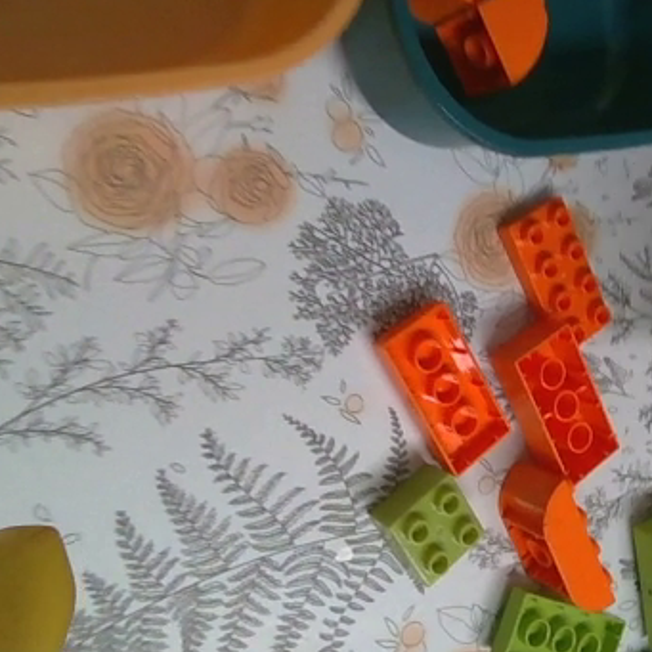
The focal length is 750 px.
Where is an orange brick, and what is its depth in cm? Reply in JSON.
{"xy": [429, 356], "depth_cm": 29.4}
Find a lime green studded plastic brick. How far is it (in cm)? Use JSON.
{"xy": [557, 639], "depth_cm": 33.2}
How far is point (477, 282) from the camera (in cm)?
31.3
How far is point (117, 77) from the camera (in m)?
0.18
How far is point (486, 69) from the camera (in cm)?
29.0
